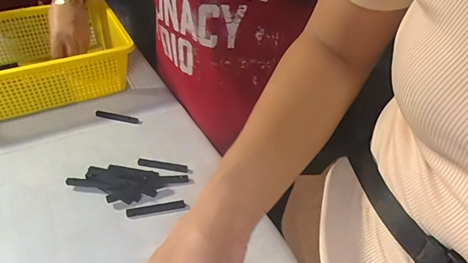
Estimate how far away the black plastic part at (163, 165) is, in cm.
53.0
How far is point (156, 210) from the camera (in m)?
0.47
